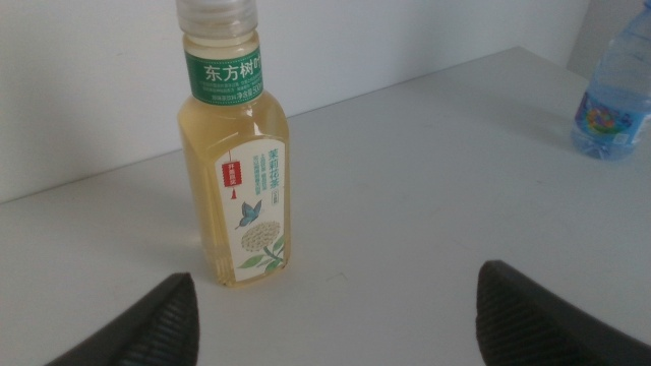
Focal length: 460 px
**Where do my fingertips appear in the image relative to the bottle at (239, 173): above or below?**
below

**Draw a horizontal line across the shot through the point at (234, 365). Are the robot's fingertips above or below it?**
above

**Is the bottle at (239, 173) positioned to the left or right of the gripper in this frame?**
left

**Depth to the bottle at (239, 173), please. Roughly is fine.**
28 centimeters

